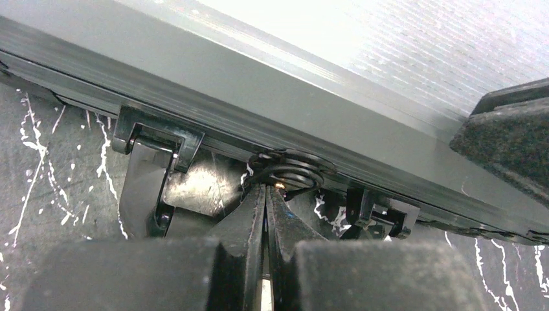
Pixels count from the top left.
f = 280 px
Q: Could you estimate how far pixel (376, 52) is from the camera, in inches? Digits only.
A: 4
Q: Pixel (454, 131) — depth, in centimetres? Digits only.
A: 10
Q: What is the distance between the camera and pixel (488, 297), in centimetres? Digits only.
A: 21
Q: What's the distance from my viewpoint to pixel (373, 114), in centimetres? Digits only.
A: 9
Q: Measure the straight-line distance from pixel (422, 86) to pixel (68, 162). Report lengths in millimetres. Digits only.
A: 170
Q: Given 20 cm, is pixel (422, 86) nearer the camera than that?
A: Yes
